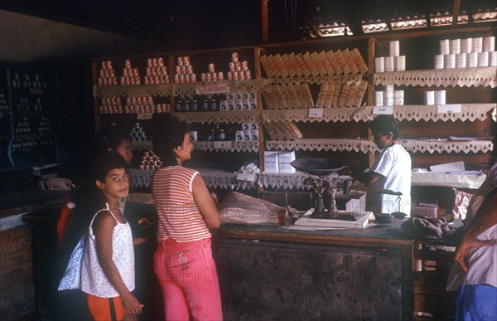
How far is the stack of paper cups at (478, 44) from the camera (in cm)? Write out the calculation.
Opposite edges: (477, 37), (477, 52)
Physical size ≈ 15.3 cm
Size in the image = 52 - 37 = 15 px
Focal length ≈ 440 px
Distance = focal length × physical size / size in the image = 440 × 15.3 / 15 = 448.8 cm
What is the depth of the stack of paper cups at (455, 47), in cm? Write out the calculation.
Opposite edges: (455, 39), (455, 54)
Physical size ≈ 15.1 cm
Size in the image = 54 - 39 = 15 px
Distance = focal length × physical size / size in the image = 440 × 15.1 / 15 = 442.9 cm
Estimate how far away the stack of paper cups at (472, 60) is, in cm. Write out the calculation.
Opposite edges: (472, 52), (472, 67)
Physical size ≈ 14.9 cm
Size in the image = 67 - 52 = 15 px
Distance = focal length × physical size / size in the image = 440 × 14.9 / 15 = 437.1 cm
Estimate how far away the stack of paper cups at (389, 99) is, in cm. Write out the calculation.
Opposite edges: (388, 90), (388, 106)
Physical size ≈ 16.9 cm
Size in the image = 106 - 90 = 16 px
Distance = focal length × physical size / size in the image = 440 × 16.9 / 16 = 464.7 cm
